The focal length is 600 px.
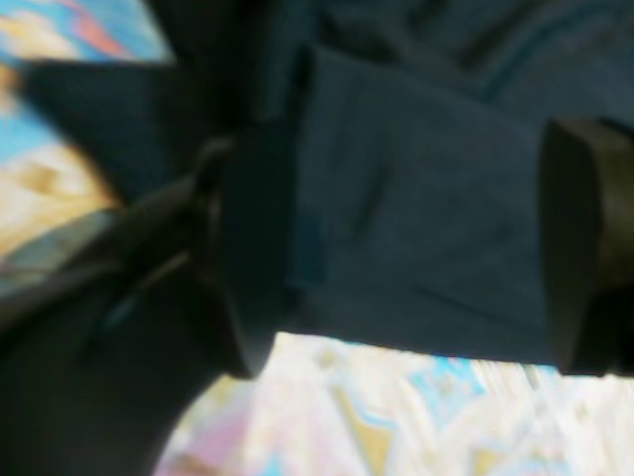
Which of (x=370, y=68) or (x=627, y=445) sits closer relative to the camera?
(x=370, y=68)

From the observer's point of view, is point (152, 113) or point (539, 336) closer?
point (152, 113)

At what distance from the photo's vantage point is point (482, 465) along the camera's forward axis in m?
0.236

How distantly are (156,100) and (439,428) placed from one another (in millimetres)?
152

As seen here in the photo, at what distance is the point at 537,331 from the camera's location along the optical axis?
0.240 meters

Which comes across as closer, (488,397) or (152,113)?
(152,113)

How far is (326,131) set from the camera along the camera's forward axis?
0.207 metres

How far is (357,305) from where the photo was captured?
21.4cm

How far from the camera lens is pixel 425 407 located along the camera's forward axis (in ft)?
0.744

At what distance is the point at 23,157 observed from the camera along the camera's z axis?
0.181m

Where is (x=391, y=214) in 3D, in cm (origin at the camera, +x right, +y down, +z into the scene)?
(2.8, -0.8, 21.7)

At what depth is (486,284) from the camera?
0.230m

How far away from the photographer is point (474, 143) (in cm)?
22.9

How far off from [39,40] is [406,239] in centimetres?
12.7

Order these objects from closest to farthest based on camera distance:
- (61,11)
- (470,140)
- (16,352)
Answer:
(16,352) < (61,11) < (470,140)

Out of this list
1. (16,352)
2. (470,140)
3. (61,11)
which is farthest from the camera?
(470,140)

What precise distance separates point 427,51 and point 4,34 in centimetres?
13.2

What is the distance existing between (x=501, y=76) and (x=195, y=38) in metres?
0.119

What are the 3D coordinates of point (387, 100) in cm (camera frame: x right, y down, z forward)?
(2.6, -5.0, 21.6)

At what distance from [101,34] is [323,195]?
0.081 meters

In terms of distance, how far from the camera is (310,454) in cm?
20.9

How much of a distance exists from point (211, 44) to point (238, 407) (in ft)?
0.375

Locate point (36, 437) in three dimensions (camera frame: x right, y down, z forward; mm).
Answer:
(-28, 20, 69)
